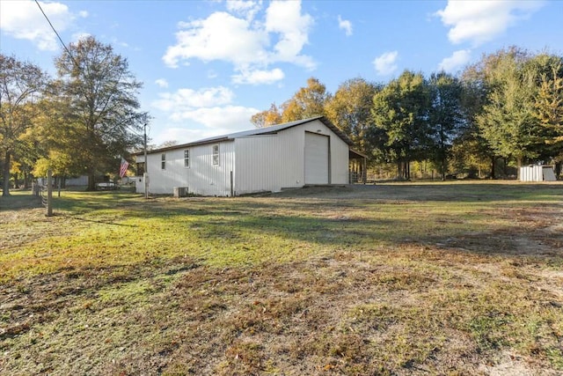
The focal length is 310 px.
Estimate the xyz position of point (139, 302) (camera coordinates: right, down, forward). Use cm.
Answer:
(-132, 106, 293)

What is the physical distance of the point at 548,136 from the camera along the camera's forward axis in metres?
24.4

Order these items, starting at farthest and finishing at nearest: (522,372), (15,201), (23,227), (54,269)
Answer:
(15,201) > (23,227) > (54,269) > (522,372)

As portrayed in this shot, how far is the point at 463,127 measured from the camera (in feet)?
111

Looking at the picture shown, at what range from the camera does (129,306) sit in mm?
2834

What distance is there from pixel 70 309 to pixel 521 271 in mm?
4649

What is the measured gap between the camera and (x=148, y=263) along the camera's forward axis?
4.15 m

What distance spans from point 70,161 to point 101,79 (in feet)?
25.7

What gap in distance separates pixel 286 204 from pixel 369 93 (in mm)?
30941

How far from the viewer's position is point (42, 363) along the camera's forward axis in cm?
204

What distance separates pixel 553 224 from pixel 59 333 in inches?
333

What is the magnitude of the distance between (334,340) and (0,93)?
25330mm

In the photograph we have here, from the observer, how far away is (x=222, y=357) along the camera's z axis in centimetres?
206

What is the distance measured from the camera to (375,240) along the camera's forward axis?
532 cm

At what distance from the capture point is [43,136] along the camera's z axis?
75.9 feet

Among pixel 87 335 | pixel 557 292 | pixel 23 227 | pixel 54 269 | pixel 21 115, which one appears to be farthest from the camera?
pixel 21 115

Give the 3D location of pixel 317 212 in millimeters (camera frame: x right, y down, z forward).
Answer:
(1057, 731, 9344)

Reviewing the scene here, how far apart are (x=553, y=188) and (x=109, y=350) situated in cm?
2063

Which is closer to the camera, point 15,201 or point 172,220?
point 172,220

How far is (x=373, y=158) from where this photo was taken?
3681 centimetres

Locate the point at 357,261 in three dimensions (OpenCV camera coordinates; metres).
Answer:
(1.00, 0.96, 4.13)

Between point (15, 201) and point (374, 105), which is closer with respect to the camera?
point (15, 201)
